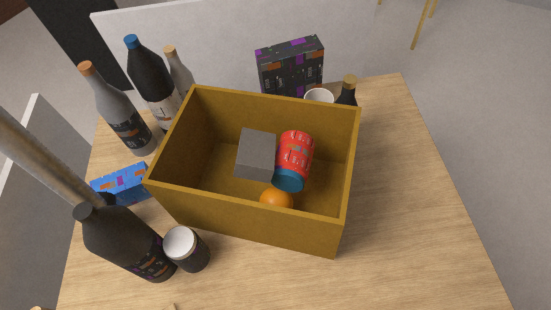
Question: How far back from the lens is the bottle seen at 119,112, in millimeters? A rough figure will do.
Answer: Maybe 760 mm.

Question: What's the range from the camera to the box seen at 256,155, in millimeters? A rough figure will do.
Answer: 645 mm from the camera.

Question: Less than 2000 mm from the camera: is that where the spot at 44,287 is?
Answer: Yes

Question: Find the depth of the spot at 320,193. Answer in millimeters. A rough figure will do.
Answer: Looks like 804 mm.

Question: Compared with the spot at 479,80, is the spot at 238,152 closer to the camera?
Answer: Yes

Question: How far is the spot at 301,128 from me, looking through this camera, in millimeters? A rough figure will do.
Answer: I'd estimate 760 mm.

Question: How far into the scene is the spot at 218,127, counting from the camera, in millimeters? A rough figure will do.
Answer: 848 mm, roughly.

